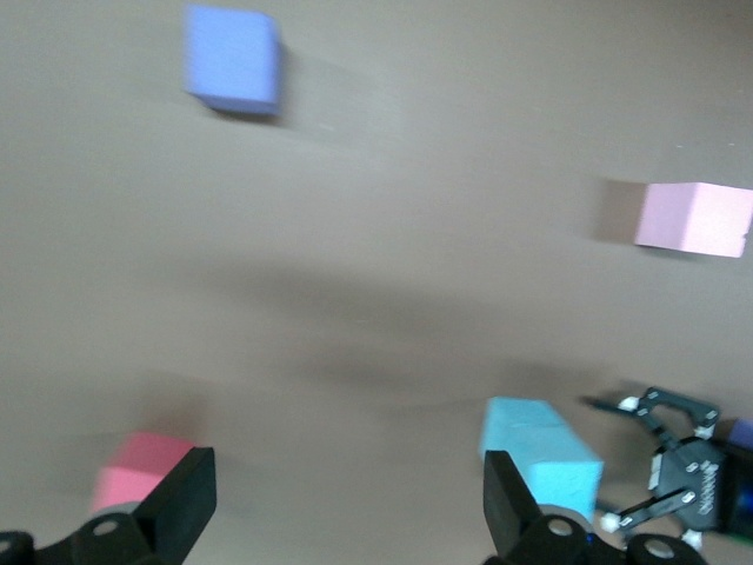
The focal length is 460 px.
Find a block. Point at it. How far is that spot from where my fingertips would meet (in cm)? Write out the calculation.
Where the fingertips would meet: pixel (351, 460), depth ≈ 16.4 cm
Block: pixel (688, 217), depth ≈ 38.9 cm
Forward = object depth − fingertip depth = 38.9 − 16.4 = 22.5 cm
Right of the fingertips ≈ 27.6 cm
Down from the fingertips ≈ -12.3 cm
Distance = √(forward² + right² + down²) = √(22.5² + 27.6² + (-12.3)²) = 37.7 cm
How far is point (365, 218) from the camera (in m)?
0.423
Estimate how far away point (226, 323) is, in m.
0.429
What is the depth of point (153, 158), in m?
0.392
